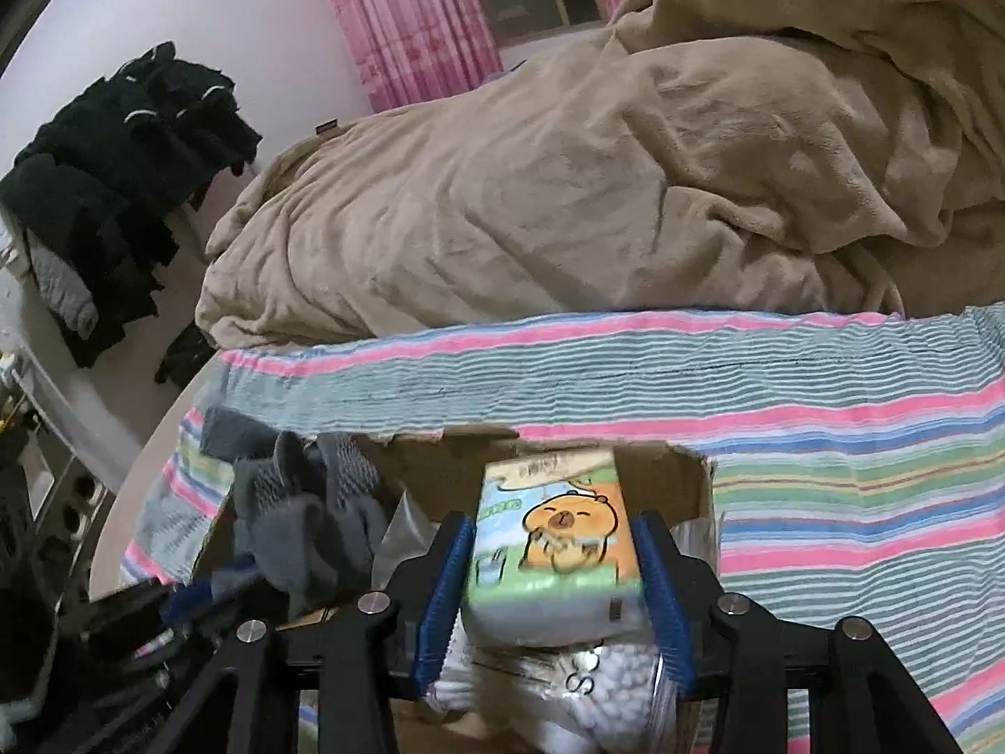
Turning the camera which way, left or right, would succeed in moving the striped towel seen at (899, 473) toward the centre of the frame? Right.
Does the part of the striped towel seen at (899, 473) lie within pixel columns 0 to width / 2? No.
